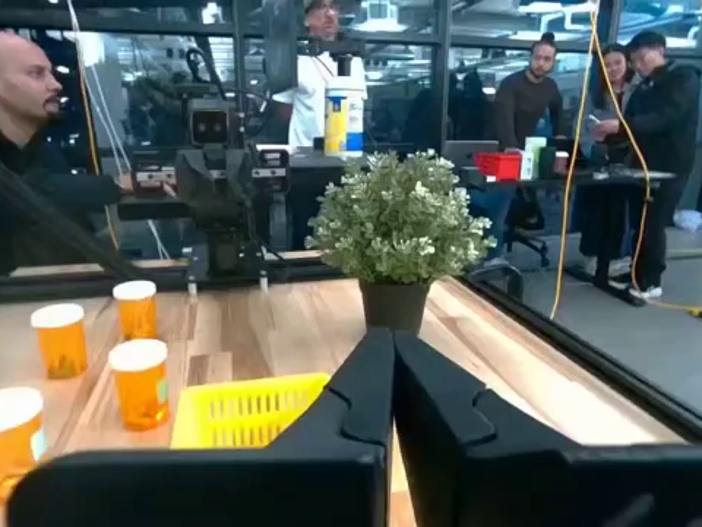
Counting only the direction the gripper points, the white cap near (3,409) is ahead of the jaw tips by 0.168 m.
Relative to where the gripper currently aims, the white cap near (3,409) lies 0.248 m left and 0.148 m down.
Measured along the approach axis, the fingertips are short of the yellow plastic basket near (234,415) by 0.205 m.
Centering the claw on the yellow plastic basket near (234,415) means moving it 0.102 m left and 0.181 m down.
